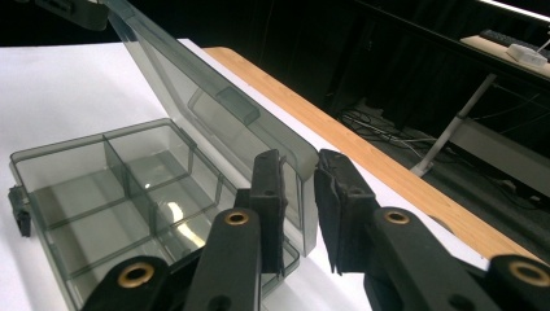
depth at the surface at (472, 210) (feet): 4.7
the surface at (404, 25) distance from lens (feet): 3.2
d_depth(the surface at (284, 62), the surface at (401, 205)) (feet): 4.2
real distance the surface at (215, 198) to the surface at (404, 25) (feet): 3.3
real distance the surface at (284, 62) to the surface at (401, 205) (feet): 4.7
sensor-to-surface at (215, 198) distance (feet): 0.9
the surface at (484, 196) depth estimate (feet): 5.1
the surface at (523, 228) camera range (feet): 4.7
